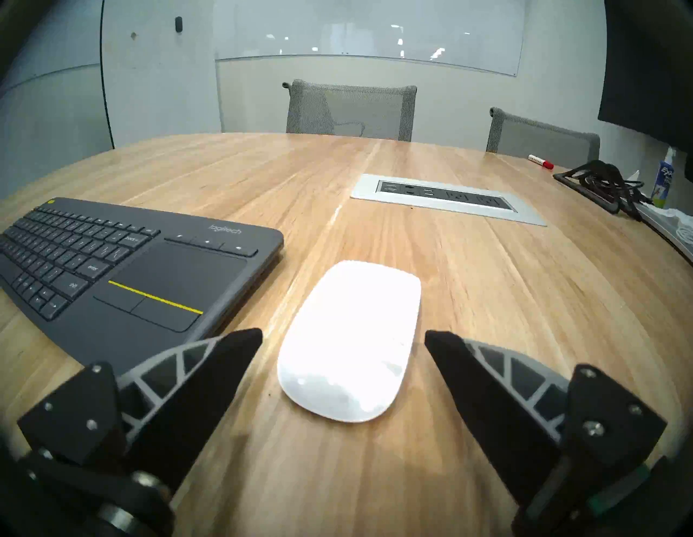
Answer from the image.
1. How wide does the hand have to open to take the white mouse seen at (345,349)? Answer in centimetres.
about 5.7 centimetres
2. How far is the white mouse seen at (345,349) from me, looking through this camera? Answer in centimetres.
about 11.9 centimetres
